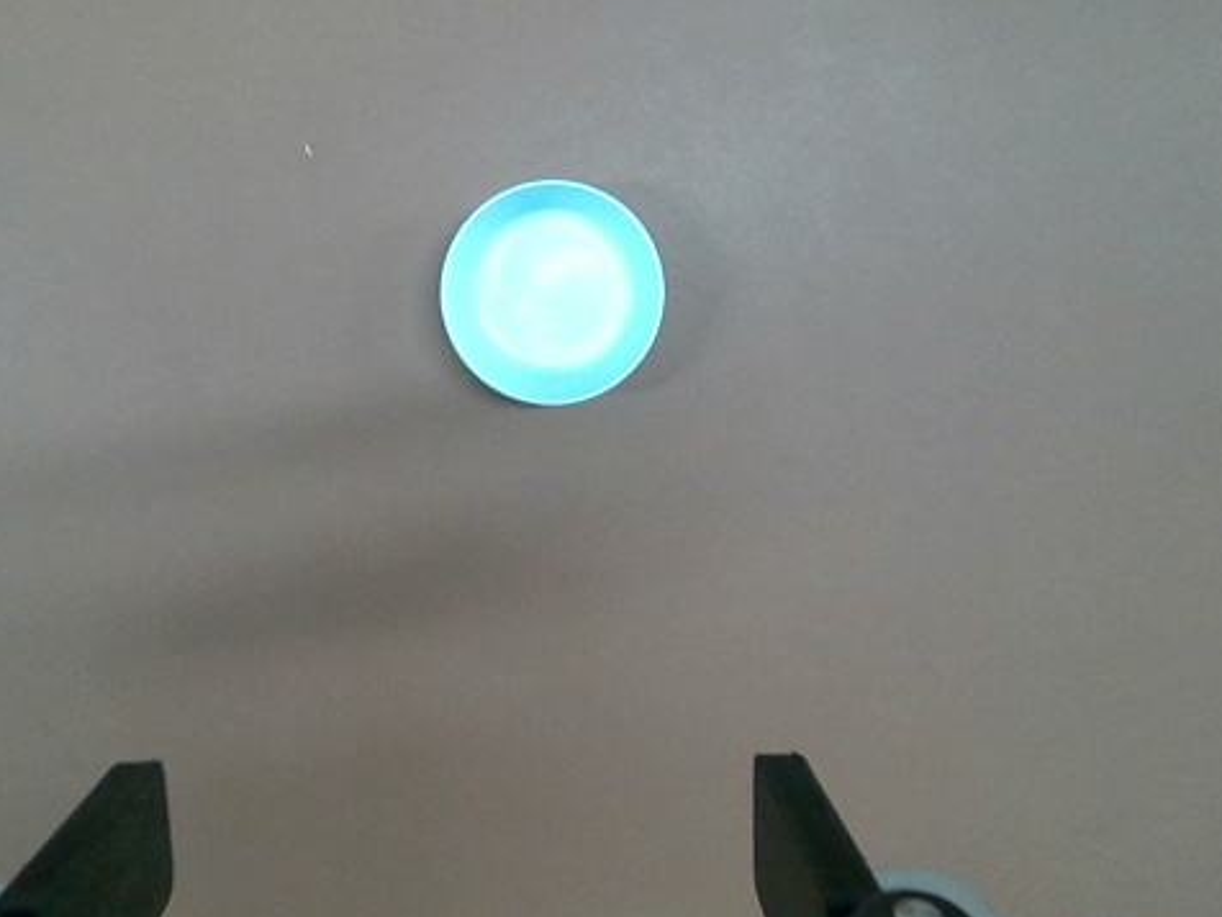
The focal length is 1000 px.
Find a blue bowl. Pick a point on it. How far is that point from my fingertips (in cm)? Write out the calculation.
Where the fingertips would meet: at (462, 774), depth ≈ 16.4 cm
Blue bowl: at (553, 273), depth ≈ 57.2 cm
Ahead = object depth - fingertip depth = 57.2 - 16.4 = 40.8 cm
Right of the fingertips ≈ 2.6 cm
Down from the fingertips ≈ -14.0 cm
Distance = √(ahead² + right² + down²) = √(40.8² + 2.6² + (-14.0)²) = 43.2 cm
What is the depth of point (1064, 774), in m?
0.604
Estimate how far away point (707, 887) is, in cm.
62.2
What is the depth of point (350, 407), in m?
0.589
